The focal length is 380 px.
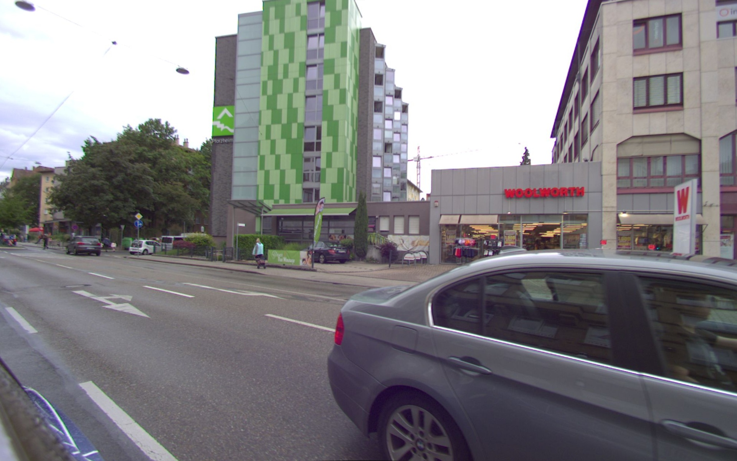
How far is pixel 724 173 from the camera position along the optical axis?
18578 mm

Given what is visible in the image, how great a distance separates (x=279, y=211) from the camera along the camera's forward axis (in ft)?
99.2

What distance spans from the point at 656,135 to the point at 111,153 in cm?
5518

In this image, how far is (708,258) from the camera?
157 centimetres

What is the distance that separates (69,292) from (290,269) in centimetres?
1199

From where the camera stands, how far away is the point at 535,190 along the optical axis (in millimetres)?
21250

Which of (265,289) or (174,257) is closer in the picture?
(265,289)

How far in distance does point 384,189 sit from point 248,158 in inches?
587

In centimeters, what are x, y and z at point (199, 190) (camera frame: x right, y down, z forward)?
(-2749, -629, 6455)

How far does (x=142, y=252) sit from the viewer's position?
123 ft

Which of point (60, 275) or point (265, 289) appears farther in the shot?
point (60, 275)

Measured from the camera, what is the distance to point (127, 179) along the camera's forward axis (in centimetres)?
4830

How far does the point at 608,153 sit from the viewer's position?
790 inches

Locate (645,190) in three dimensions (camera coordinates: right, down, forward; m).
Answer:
(14.29, -1.88, 19.38)

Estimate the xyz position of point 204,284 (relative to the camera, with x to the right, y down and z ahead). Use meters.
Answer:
(-5.28, 1.78, 12.74)

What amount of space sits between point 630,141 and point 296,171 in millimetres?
23628

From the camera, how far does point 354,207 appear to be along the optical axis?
93.3 feet

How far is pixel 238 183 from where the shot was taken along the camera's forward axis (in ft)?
114

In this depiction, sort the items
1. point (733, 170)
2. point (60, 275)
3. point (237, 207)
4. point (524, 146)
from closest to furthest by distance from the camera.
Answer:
point (60, 275) → point (733, 170) → point (237, 207) → point (524, 146)

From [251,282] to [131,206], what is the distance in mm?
42233

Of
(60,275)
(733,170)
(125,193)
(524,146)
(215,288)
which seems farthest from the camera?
(524,146)

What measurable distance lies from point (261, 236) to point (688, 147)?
2614 cm

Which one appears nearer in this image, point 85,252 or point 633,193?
point 633,193
